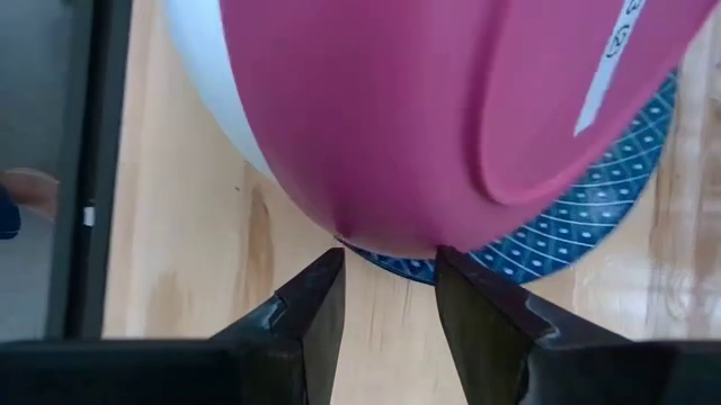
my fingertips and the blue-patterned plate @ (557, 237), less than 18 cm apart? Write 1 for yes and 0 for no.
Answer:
1
